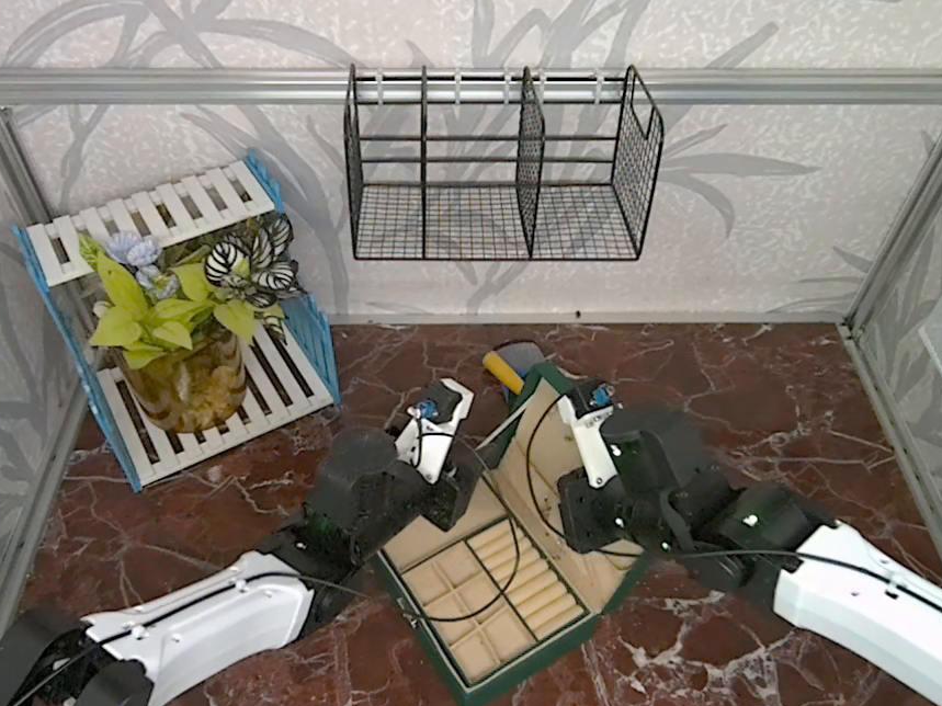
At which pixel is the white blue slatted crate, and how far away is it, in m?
(291, 373), 1.142 m
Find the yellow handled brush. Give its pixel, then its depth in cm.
(510, 362), 115.4 cm
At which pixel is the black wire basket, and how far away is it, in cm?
(440, 166), 108.1 cm
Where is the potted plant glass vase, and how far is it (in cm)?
(180, 322), 88.1 cm
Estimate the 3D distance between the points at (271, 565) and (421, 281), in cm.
67.8
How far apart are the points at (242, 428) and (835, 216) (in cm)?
87.6
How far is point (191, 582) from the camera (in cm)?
95.6
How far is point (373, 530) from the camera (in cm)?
70.2
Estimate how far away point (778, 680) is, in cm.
88.2
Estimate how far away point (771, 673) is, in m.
0.89
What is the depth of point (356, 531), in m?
0.69
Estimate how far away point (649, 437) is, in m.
0.59
